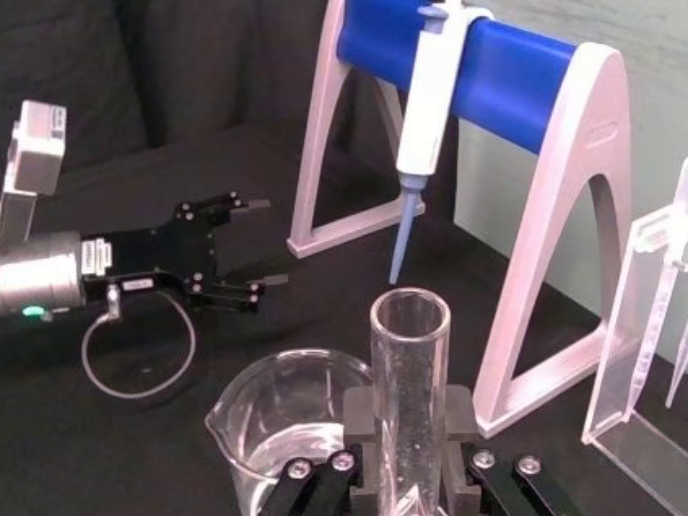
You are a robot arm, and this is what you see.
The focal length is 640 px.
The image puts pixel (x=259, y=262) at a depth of 26.6 inches.
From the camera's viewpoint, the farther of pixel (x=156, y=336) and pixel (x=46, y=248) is pixel (x=156, y=336).
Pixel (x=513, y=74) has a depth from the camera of 16.1 inches.
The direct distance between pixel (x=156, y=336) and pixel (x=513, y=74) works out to 14.9 inches.
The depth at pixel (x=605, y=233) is 18.0 inches.
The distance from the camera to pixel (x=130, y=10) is 31.8 inches.
